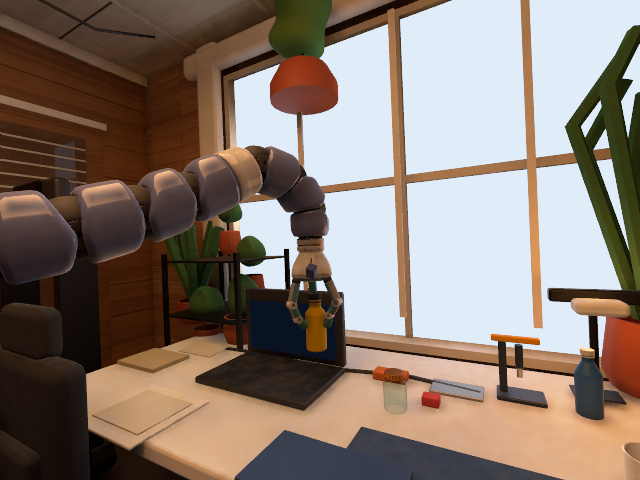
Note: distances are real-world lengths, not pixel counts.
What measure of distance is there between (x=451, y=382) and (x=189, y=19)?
2499 millimetres

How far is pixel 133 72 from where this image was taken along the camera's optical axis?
263.8 cm

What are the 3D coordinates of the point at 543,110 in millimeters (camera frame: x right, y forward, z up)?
(967, 1375, 560)

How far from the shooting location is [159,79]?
266.0 centimetres

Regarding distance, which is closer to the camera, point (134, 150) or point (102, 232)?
point (102, 232)

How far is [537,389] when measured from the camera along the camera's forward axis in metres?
1.032

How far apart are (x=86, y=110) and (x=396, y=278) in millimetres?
2515

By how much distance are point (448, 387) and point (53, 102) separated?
2887 millimetres

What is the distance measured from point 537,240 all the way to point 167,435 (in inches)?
57.52

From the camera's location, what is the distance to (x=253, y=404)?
100.9 centimetres

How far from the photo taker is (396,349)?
158.3cm

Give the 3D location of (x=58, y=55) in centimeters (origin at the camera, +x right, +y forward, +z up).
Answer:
(-181.6, 220.6, 128.1)

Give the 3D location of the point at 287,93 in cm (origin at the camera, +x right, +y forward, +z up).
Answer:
(-16.2, 158.3, 73.0)

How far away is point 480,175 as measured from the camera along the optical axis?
4.909 ft

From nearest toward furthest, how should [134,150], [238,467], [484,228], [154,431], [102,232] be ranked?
[102,232]
[238,467]
[154,431]
[484,228]
[134,150]

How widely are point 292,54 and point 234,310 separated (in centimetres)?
138.1

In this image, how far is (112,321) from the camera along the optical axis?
2.453 meters

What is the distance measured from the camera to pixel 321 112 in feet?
6.021

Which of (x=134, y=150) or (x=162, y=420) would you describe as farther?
(x=134, y=150)

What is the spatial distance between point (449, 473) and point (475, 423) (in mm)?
251

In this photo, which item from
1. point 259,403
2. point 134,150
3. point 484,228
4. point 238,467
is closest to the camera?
point 238,467

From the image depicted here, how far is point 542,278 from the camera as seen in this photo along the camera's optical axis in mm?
1388
